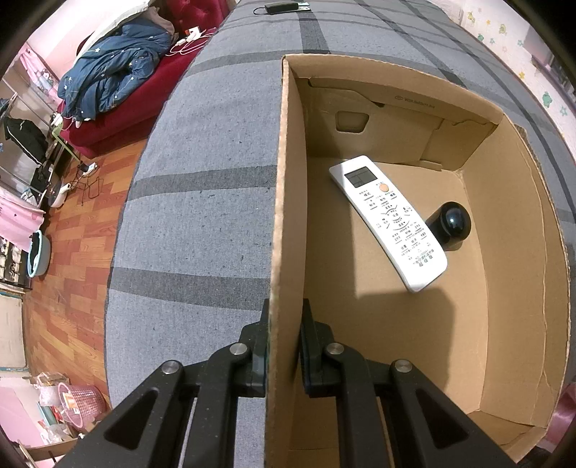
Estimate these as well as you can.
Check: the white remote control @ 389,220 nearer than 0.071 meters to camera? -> No.
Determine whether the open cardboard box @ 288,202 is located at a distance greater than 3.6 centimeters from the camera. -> Yes.
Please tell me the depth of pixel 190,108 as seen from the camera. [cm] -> 27 centimeters.
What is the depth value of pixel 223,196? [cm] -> That's 21 centimeters.
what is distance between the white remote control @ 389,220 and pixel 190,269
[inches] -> That's roughly 7 inches.
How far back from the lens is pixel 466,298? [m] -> I'd say 0.16 meters.
